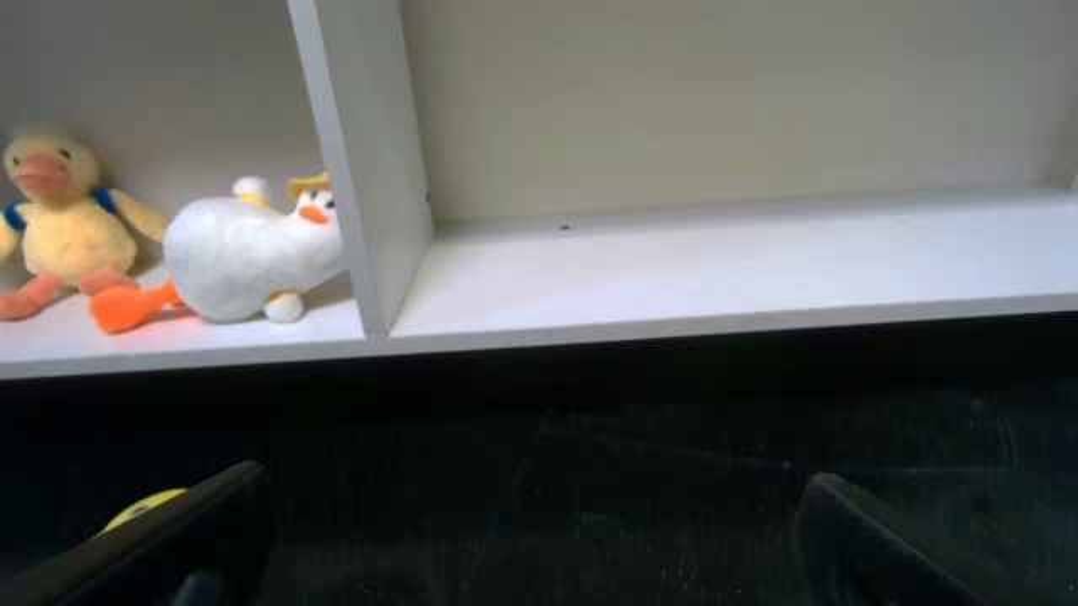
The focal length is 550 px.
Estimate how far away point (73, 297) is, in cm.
38.8
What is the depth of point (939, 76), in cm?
44.8
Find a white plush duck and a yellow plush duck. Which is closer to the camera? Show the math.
White plush duck: pixel (248, 255), depth ≈ 31.4 cm
Yellow plush duck: pixel (64, 221), depth ≈ 38.0 cm
Depths: 31.4 < 38.0
Closer to the camera: white plush duck
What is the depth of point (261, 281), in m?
0.32
